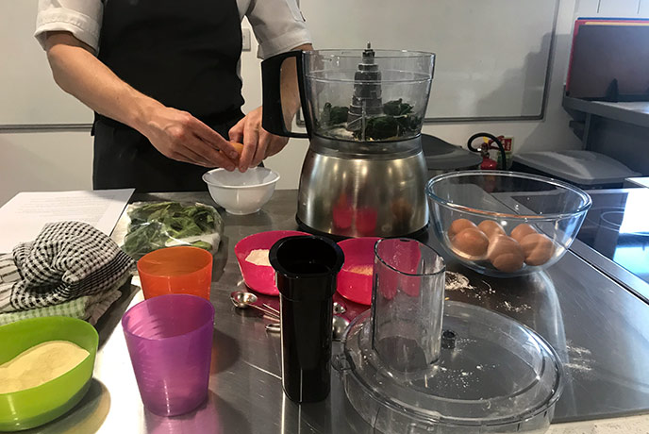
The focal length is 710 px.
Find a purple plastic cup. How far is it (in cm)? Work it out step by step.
Location: (171, 351)
Endpoints: (169, 294), (173, 415)
Span in the image = √((173 - 169)² + (415 - 294)²) = 121 px
True span ≈ 11.4 cm
Depth = focal length × true span / span in the image = 710 × 11.4 / 121 = 66.9 cm
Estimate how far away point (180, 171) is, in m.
1.364
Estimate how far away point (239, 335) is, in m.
0.791
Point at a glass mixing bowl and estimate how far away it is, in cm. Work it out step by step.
Location: (506, 220)
Endpoints: (430, 212), (579, 225)
Span in the image = √((579 - 430)² + (225 - 212)²) = 150 px
True span ≈ 18.8 cm
Depth = focal length × true span / span in the image = 710 × 18.8 / 150 = 89.0 cm
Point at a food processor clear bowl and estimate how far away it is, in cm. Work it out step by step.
Location: (367, 93)
Endpoints: (306, 94), (429, 92)
Span in the image = √((429 - 306)² + (94 - 92)²) = 123 px
True span ≈ 17.4 cm
Depth = focal length × true span / span in the image = 710 × 17.4 / 123 = 100.4 cm
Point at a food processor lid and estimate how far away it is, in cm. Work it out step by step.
Location: (459, 376)
Endpoints: (344, 380), (561, 369)
Span in the image = √((561 - 344)² + (380 - 369)²) = 217 px
True span ≈ 20.9 cm
Depth = focal length × true span / span in the image = 710 × 20.9 / 217 = 68.4 cm
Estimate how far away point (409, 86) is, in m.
1.008
